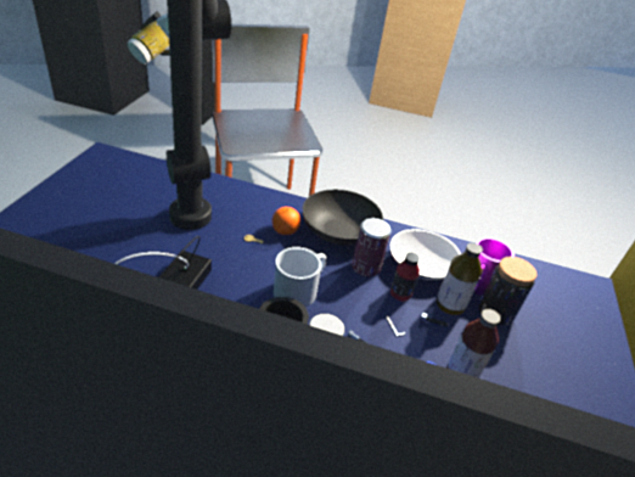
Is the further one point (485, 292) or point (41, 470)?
point (485, 292)

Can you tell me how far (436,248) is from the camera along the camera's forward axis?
1216 mm

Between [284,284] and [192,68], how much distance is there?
0.452 m

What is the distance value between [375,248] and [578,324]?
0.469 meters

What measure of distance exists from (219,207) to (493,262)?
26.12 inches

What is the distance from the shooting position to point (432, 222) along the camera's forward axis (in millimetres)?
2620

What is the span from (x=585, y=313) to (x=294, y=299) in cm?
65.6

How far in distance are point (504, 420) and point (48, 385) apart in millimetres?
324

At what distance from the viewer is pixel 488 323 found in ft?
2.787

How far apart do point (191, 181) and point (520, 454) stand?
0.970 meters

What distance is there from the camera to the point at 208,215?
1190 millimetres

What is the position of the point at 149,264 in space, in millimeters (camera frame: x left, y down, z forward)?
(369, 57, 1078)

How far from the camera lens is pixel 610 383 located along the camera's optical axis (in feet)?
3.241

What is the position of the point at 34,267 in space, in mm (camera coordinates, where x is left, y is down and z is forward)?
(166, 17, 287)

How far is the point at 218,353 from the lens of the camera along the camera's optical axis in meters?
0.286

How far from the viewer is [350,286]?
110.4 cm

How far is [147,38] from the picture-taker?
1186 millimetres

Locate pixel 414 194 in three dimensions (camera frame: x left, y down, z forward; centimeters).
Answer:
(-53.7, -24.8, 280.5)

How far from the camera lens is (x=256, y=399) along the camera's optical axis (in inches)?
11.93

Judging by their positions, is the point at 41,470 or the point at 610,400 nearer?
the point at 41,470
